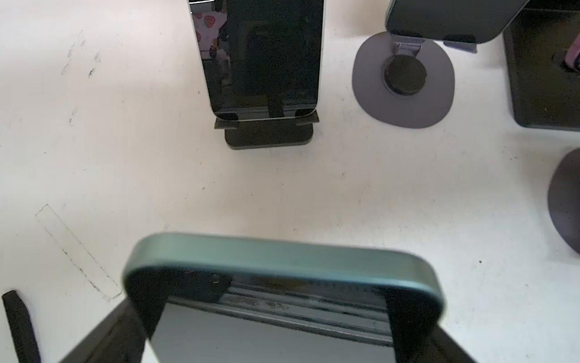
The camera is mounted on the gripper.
point (390, 326) depth (from camera) - 7.4 cm
true distance point (27, 204) to point (430, 152) - 31.7 cm
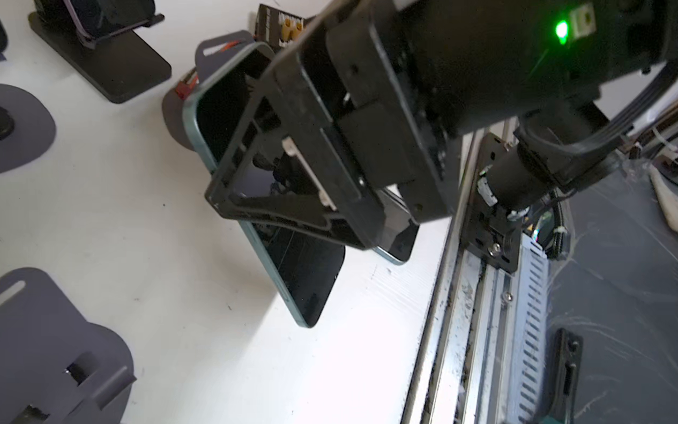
point (238, 177) depth (from camera) - 14.3 cm
true distance point (357, 403) to point (255, 356) - 8.9 cm
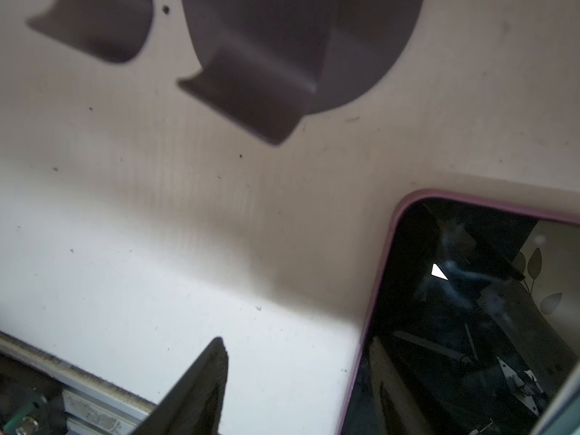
point (450, 397) depth (from camera) - 10.7 cm
true distance point (450, 397) to point (353, 340) - 4.7 cm
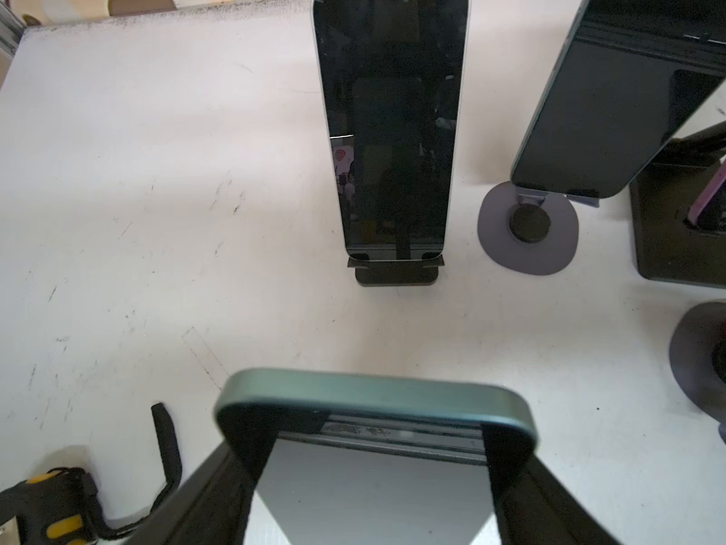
point (401, 418) depth (from camera) - 6.2 cm
true distance point (60, 389) to point (161, 388) - 9.0 cm
